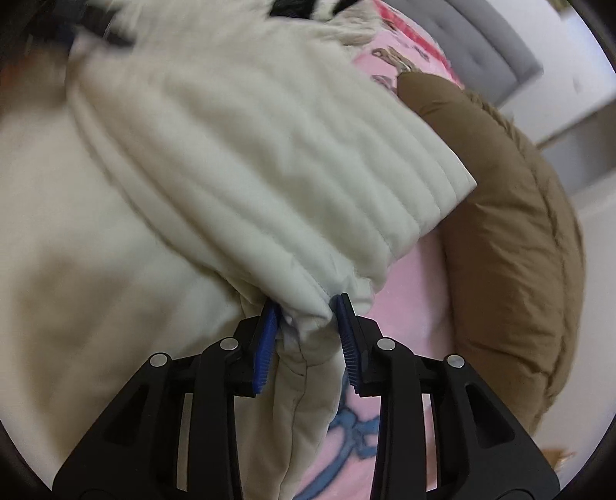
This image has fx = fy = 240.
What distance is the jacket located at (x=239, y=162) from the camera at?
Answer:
It's 11.3 cm away.
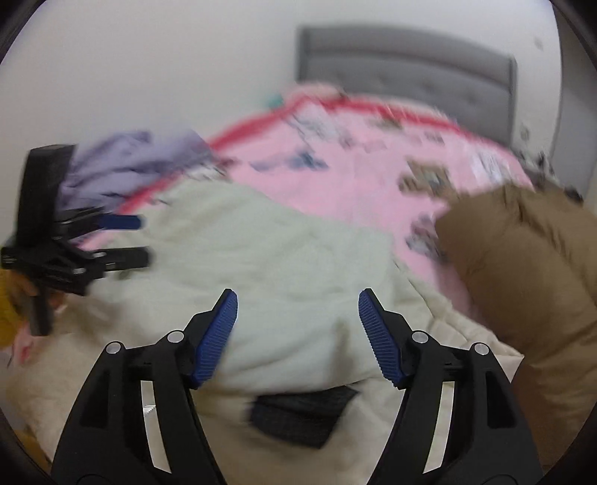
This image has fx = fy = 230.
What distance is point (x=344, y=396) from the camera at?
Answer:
It's 14.3 cm away.
